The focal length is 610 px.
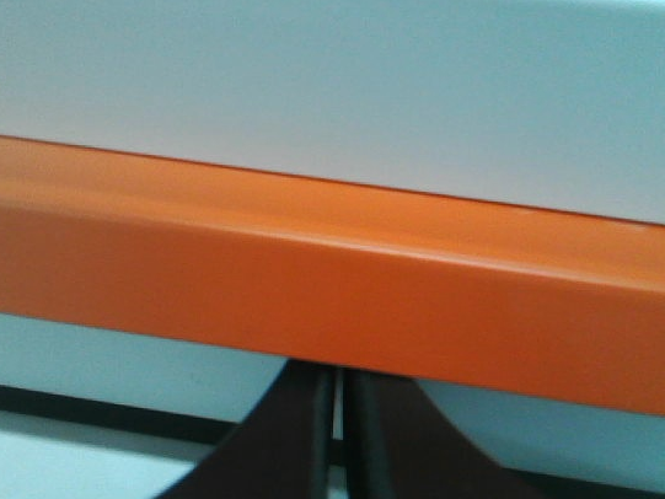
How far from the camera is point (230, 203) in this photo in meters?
0.091

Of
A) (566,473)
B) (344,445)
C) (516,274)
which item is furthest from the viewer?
(566,473)

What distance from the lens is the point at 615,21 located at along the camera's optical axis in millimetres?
81

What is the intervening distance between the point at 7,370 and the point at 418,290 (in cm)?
10.5

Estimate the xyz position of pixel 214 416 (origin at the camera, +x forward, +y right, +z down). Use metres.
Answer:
(0.141, -0.027, 0.038)

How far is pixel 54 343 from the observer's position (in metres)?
0.136

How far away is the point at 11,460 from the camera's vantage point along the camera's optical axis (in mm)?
142

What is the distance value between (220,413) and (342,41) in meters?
0.089

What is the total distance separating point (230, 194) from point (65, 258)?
0.026 m

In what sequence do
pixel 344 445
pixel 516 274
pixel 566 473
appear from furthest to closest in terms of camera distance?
pixel 566 473 > pixel 344 445 > pixel 516 274

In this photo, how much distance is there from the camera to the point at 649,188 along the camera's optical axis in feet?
0.302

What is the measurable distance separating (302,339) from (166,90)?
0.046 m

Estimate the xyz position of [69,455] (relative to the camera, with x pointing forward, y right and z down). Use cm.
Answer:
(14.3, -6.0, 4.7)

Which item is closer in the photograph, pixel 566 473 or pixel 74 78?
pixel 74 78

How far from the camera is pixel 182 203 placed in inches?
3.57

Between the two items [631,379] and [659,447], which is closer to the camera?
[631,379]

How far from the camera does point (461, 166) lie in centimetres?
9.5

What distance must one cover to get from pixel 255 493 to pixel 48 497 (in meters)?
0.094

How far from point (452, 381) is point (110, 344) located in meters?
0.079

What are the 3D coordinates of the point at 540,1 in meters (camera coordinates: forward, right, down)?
(0.081, 0.028, -0.034)

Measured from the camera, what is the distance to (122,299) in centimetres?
9.4

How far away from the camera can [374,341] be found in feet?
0.299
